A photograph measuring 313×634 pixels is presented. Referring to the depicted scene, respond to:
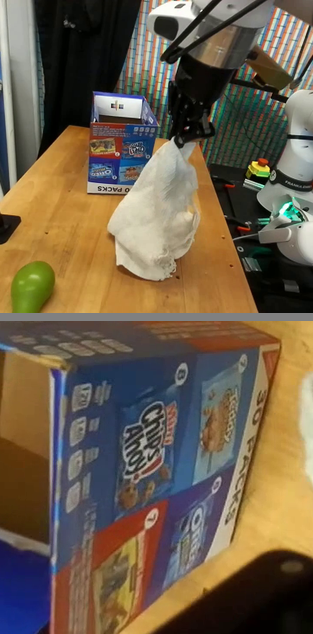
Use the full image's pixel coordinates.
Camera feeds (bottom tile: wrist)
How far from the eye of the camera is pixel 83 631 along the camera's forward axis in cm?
32.1

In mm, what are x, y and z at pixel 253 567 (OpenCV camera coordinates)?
(18, 17, 120)

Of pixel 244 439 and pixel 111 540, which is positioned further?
pixel 244 439

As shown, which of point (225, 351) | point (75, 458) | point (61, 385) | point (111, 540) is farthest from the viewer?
point (225, 351)

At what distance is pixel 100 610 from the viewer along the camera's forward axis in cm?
33.9

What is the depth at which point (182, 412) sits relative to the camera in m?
0.337

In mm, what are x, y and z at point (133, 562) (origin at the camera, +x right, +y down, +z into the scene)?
(-11, 45, 354)

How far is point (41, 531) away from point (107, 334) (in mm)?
200

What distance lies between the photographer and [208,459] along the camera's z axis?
1.268 feet

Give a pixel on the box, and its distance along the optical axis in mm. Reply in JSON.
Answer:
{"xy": [156, 468], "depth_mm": 337}

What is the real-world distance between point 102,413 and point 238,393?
0.136 meters

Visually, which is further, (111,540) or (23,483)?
(23,483)

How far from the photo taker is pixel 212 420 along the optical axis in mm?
374

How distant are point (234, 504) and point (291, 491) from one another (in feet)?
0.142

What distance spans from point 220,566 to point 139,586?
0.481 ft

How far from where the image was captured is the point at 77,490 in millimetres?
279

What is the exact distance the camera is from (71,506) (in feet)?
0.912

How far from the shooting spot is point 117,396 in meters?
0.282
